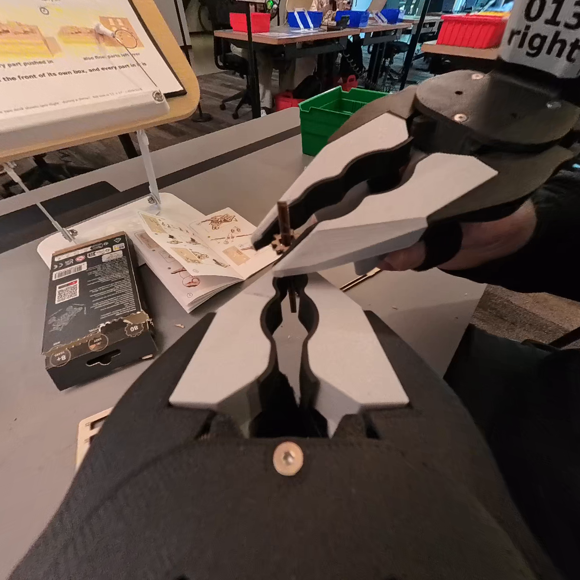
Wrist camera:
Question: Estimate how far from the lens the point at <513, 18> is. Give it in cm. Number only.
Answer: 11.3

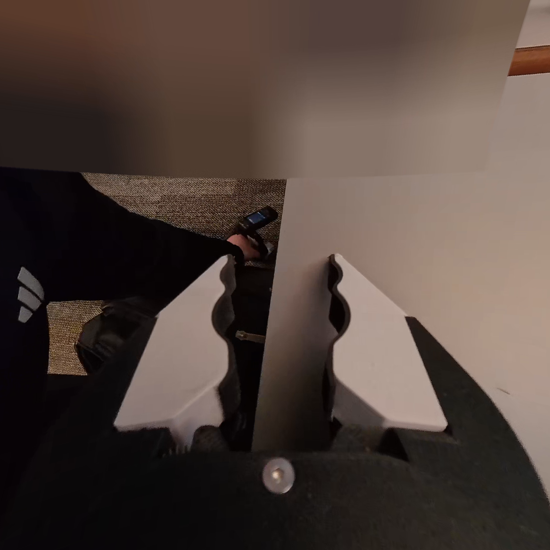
Question: Estimate how far from the lens the point at <548, 398> is. Give it in cm. Number only.
Answer: 11.4

